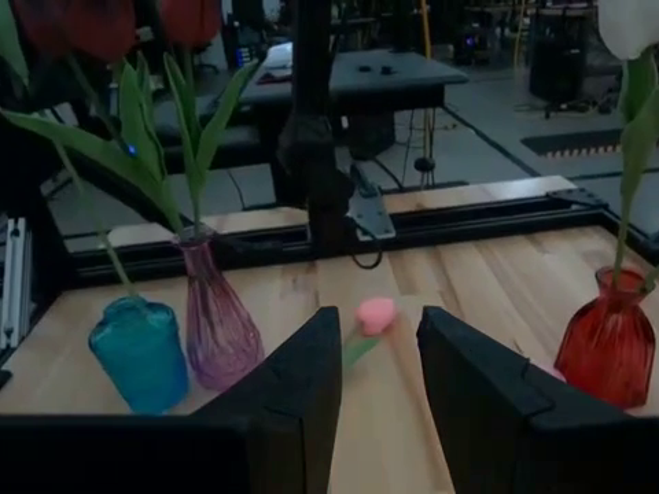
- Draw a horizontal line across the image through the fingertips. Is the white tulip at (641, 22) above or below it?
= above
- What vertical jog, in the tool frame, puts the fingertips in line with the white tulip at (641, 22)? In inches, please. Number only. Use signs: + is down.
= -3.1
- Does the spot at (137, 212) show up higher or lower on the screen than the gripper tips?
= higher
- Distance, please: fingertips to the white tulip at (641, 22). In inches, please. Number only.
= 6.7
